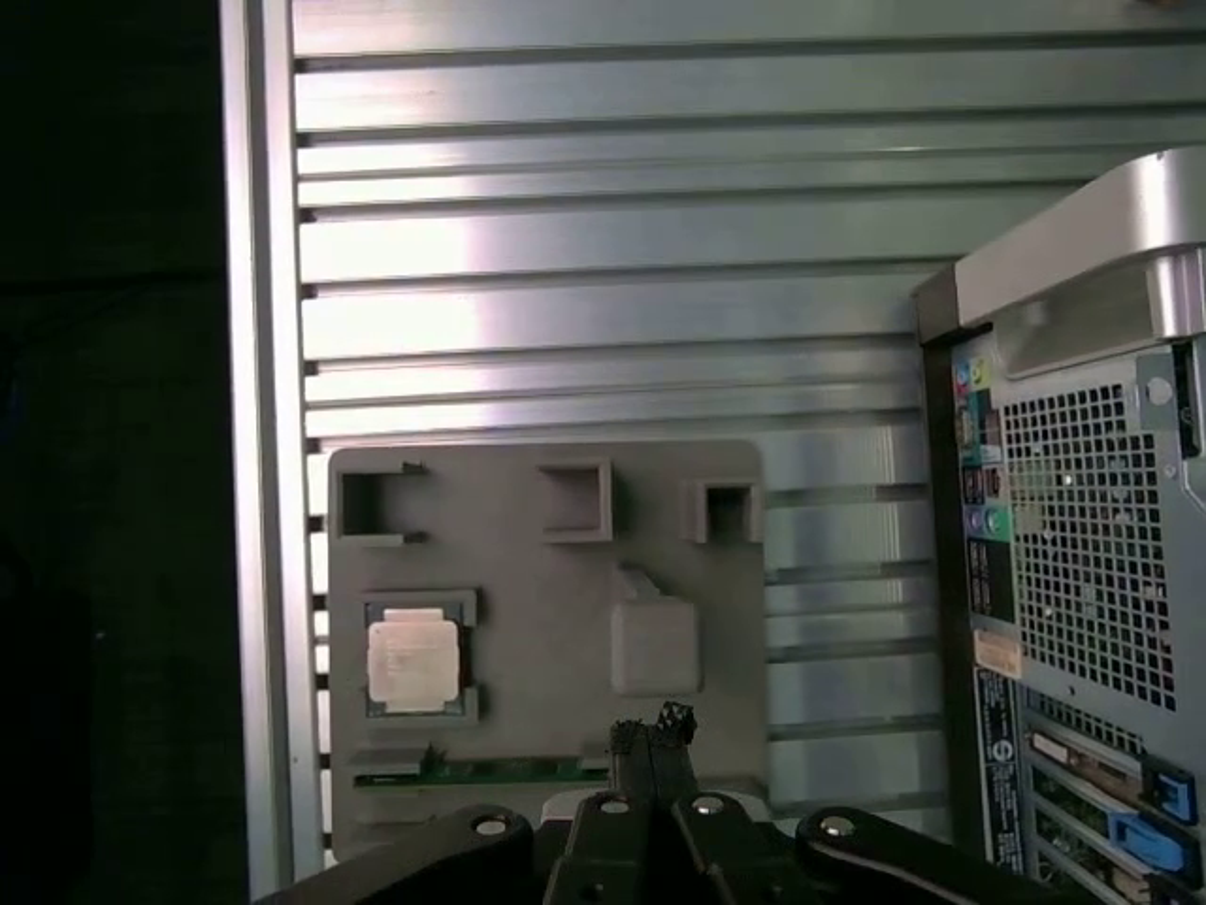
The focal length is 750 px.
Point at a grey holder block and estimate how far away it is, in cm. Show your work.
Location: (722, 508)
Edges: (683, 512), (762, 509)
Apparent span = √((762 - 683)² + (512 - 509)²) = 79 px
True span ≈ 3.6 cm
Distance = focal length × true span / apparent span = 750 × 3.6 / 79 = 34.2 cm
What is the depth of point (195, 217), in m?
1.215
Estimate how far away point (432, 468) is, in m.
0.377
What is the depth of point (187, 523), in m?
1.199
